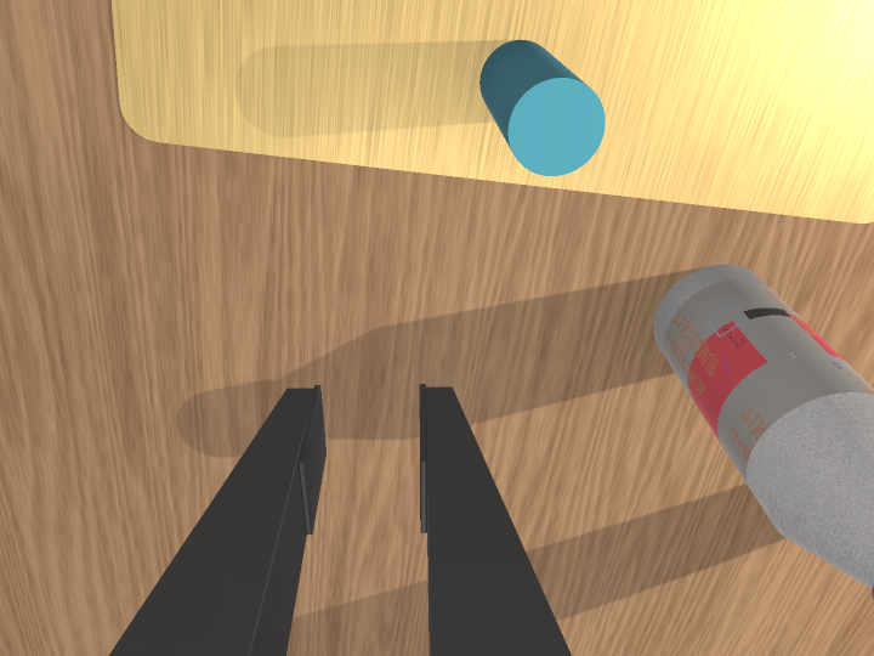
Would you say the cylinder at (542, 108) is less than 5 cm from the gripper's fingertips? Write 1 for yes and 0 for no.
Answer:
0
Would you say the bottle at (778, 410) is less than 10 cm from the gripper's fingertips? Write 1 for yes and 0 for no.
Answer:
0
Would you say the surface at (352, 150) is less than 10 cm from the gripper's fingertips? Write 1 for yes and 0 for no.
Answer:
0
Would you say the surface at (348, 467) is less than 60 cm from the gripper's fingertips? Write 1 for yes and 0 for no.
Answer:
1
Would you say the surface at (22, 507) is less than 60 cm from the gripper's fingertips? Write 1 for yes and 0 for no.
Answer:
1
